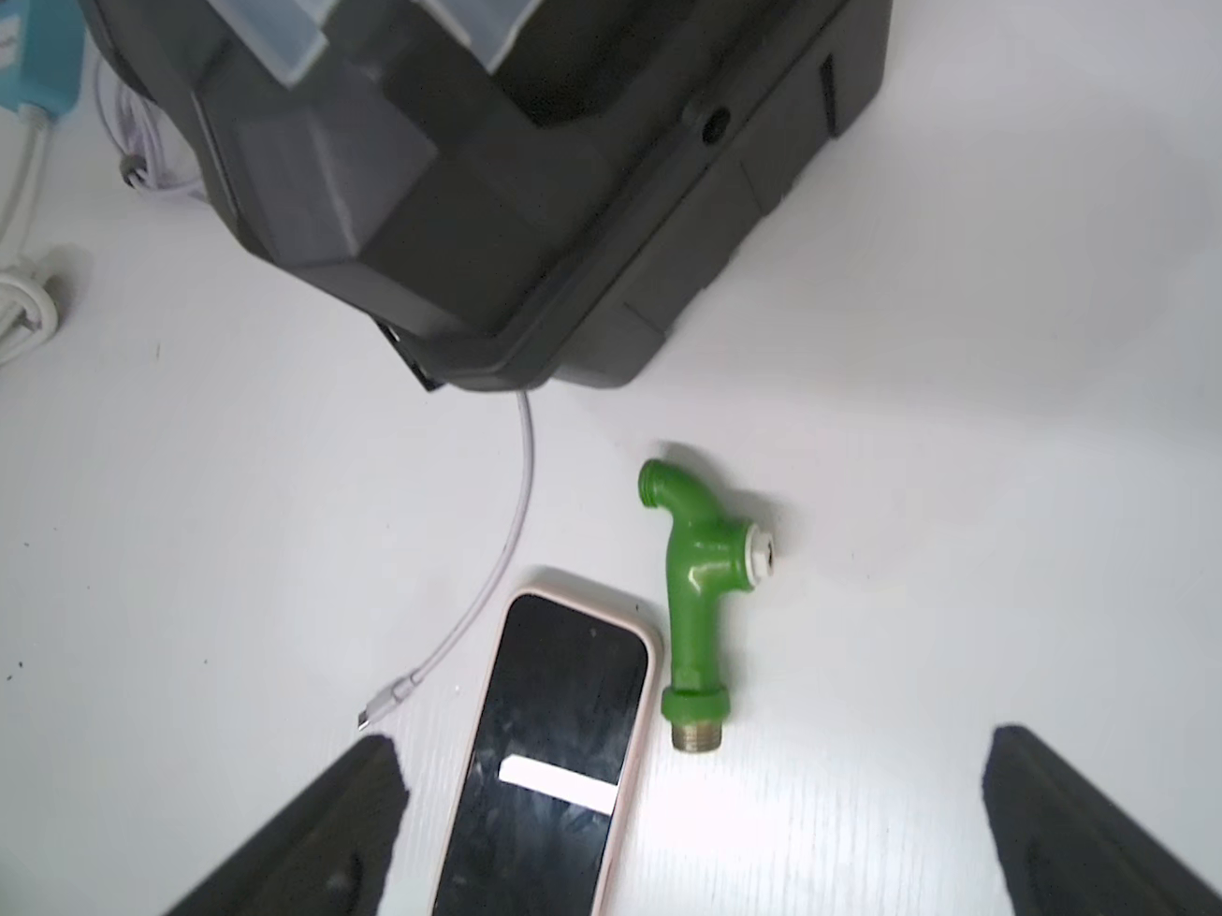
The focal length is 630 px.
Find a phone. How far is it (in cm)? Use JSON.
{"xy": [574, 668], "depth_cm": 27.3}
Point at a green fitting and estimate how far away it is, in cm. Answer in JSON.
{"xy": [718, 551], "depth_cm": 24.8}
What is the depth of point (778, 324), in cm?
27.5
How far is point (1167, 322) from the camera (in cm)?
23.4
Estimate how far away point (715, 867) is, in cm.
25.2
